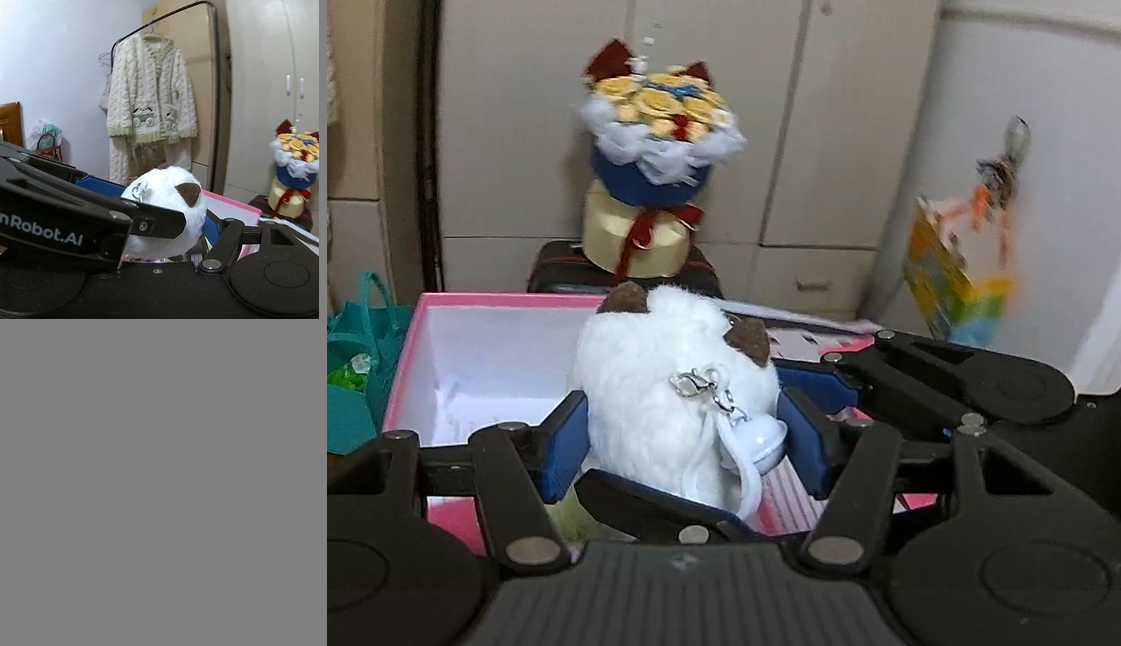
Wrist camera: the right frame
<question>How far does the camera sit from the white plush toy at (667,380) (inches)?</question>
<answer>5.6 in</answer>
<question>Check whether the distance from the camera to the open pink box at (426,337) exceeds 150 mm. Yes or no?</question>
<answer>yes</answer>
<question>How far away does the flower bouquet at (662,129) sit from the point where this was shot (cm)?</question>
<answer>70.4 cm</answer>
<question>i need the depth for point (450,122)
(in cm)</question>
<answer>81.8 cm</answer>
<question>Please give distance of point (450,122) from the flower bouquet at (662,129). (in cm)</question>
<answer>45.2 cm</answer>
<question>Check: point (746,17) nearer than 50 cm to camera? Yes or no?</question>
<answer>no</answer>
